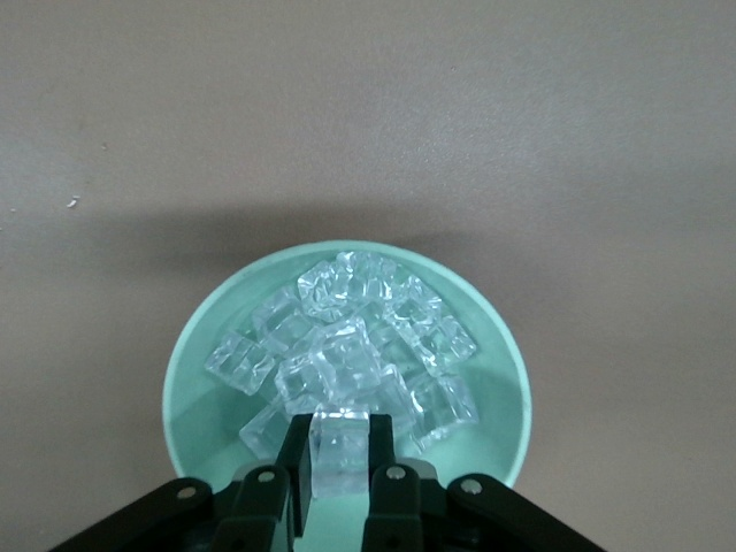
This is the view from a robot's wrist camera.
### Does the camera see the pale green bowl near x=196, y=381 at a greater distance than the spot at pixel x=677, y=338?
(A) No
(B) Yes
(A)

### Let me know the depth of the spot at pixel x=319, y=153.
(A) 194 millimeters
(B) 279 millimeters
(A)

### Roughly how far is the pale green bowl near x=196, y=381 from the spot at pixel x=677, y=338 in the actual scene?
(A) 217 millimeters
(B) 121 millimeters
(A)

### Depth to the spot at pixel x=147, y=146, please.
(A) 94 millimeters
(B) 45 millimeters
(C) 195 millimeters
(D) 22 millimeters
(C)

